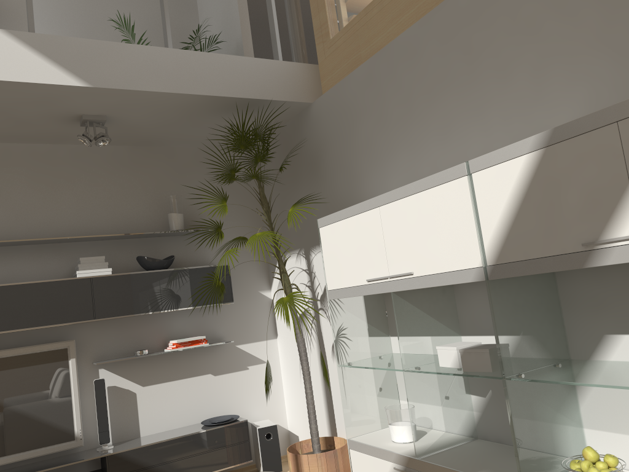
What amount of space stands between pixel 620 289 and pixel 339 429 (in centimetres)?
239

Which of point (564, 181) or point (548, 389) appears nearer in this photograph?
point (564, 181)

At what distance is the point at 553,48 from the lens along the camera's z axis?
7.36 feet

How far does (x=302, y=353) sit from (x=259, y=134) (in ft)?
4.99

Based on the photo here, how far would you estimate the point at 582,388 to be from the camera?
2.22m

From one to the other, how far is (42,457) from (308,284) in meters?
2.18

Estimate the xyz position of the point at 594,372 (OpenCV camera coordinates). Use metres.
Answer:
(1.00, 0.48, 1.93)

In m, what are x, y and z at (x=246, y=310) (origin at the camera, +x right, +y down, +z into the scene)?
(-0.57, 0.63, 4.61)

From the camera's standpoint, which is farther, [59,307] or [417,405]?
[59,307]

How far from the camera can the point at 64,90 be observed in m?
3.20

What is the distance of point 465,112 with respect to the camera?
2.68m

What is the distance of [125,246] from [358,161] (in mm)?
1967

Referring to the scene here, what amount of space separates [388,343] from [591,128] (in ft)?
6.31

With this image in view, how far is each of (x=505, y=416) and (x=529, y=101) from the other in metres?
1.45

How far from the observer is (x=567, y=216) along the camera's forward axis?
5.89 feet

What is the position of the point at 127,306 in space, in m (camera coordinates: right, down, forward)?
(-1.33, 0.50, 3.86)

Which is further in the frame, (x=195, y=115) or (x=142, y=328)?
(x=142, y=328)

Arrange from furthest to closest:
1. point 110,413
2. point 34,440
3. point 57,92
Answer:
point 110,413 > point 34,440 > point 57,92

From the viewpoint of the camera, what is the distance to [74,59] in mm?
3178

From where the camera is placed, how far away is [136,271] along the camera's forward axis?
423 cm

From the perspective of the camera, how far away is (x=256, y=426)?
4286mm

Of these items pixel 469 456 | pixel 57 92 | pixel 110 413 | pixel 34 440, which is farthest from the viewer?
pixel 110 413

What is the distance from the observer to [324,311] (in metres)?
3.98
